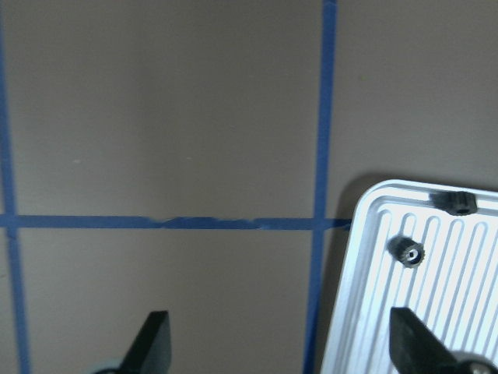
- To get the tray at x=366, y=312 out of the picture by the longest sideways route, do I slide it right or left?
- Left.
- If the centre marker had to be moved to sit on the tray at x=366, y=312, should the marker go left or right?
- Right.
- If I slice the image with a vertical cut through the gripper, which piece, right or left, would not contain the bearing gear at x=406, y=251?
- Left.
